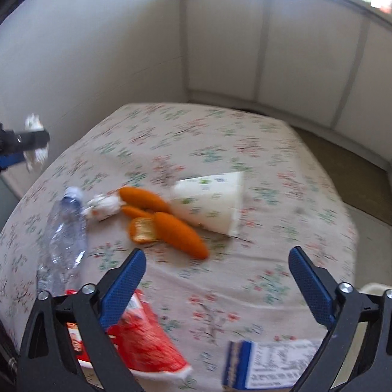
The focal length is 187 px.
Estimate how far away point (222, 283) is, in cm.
18.7
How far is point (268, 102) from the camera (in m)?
0.781
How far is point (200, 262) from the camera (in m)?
0.200
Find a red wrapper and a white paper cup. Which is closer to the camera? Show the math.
Red wrapper: pixel (142, 340), depth ≈ 10.0 cm
White paper cup: pixel (212, 202), depth ≈ 20.6 cm
Compare the depths: 10.0 < 20.6
Closer to the camera: red wrapper
